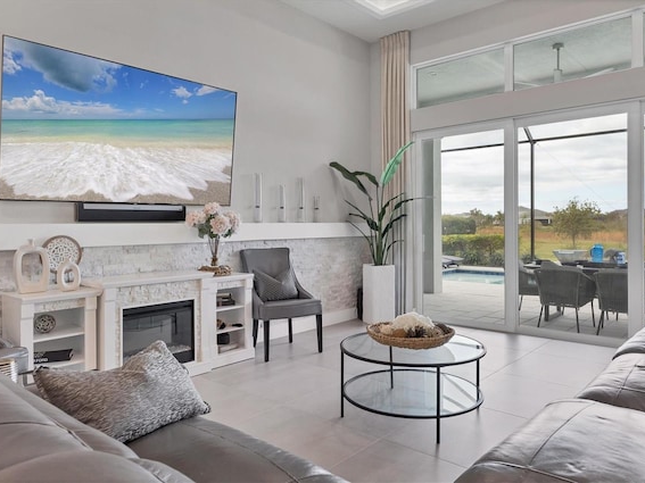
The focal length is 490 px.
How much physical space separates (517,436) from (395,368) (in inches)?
79.9

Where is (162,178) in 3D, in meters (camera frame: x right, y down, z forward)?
(-1.41, -0.55, 4.33)

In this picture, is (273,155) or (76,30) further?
(273,155)

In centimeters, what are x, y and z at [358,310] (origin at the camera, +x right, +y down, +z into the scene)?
(47, 90, 634)

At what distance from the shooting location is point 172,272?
4281mm

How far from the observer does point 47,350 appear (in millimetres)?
3576

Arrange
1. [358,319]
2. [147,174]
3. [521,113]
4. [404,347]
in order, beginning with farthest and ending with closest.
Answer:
[358,319], [521,113], [147,174], [404,347]

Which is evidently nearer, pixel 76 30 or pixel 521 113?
pixel 76 30

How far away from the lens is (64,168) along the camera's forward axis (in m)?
3.72

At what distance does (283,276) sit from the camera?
4965 mm

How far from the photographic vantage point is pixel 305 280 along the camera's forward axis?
225 inches

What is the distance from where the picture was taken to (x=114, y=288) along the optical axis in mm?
3568

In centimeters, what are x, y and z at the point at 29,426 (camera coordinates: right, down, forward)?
(-53, 34, 90)

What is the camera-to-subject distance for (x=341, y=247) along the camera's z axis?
6.21 m

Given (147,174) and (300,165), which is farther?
(300,165)

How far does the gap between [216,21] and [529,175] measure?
12.0 ft

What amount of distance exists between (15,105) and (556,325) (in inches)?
209

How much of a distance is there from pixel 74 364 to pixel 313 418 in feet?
5.77

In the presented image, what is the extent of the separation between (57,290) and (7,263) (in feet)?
1.34

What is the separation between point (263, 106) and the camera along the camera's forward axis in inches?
208

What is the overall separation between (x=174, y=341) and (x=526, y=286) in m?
3.77

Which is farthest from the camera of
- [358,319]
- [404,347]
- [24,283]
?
[358,319]

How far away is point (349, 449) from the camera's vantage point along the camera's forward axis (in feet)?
8.61
